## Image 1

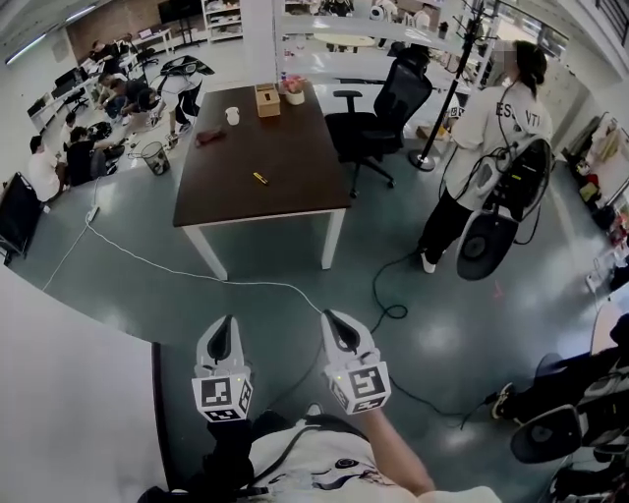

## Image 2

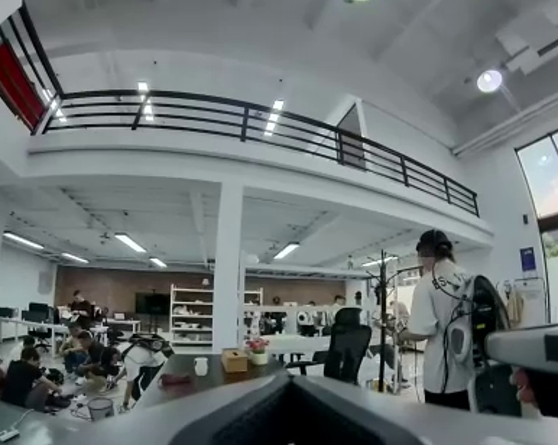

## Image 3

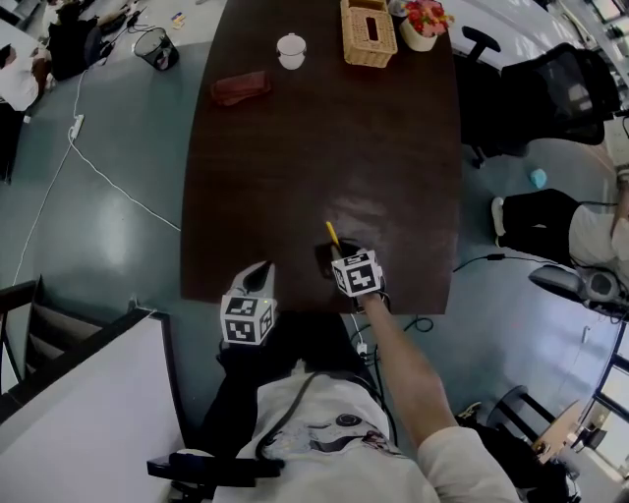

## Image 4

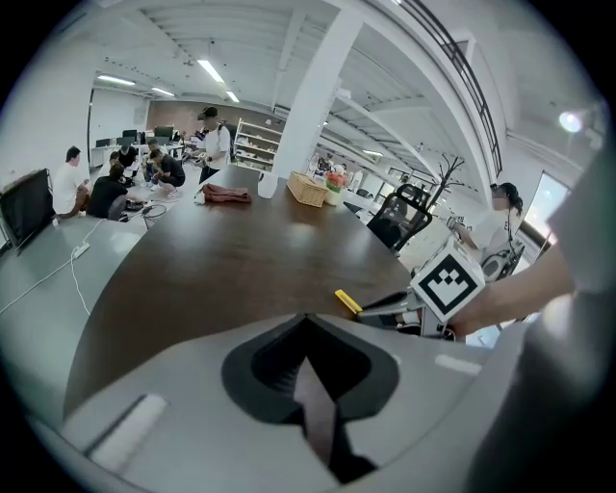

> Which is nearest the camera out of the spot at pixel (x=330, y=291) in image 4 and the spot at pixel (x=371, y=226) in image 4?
Looks like the spot at pixel (x=330, y=291) in image 4.
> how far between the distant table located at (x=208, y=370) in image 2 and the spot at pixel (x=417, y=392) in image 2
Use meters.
Roughly 2.66 metres.
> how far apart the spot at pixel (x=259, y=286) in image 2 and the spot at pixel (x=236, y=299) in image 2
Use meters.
I'd say 3.40 metres.
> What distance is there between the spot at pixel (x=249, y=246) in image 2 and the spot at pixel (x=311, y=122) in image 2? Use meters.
About 2.64 metres, straight-line.
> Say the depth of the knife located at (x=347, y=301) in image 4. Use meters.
It's roughly 0.25 metres from the lens.
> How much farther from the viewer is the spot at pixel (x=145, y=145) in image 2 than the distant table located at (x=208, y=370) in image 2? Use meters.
That's about 0.82 metres.
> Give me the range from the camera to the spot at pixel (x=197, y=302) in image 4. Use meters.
I'd estimate 0.16 metres.
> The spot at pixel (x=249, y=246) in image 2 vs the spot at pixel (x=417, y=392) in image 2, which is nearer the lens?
the spot at pixel (x=417, y=392) in image 2
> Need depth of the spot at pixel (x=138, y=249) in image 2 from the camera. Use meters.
3.60 metres.
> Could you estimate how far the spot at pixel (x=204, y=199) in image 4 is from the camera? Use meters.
The depth is 0.37 metres.
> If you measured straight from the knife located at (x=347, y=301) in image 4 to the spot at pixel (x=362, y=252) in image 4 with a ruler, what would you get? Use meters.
Approximately 0.24 metres.
